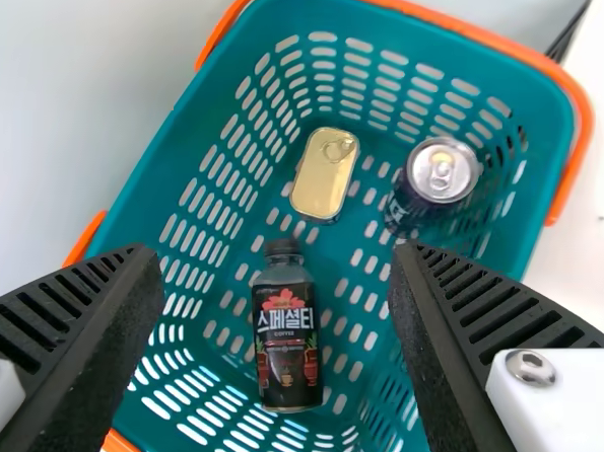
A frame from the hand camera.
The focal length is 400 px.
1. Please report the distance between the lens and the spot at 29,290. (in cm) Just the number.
9.0
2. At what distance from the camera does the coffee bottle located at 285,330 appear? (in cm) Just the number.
37.1
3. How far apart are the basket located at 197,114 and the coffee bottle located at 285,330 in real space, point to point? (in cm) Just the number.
20.7
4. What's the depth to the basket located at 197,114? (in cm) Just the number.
29.6
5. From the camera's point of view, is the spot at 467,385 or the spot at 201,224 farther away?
spot at 201,224
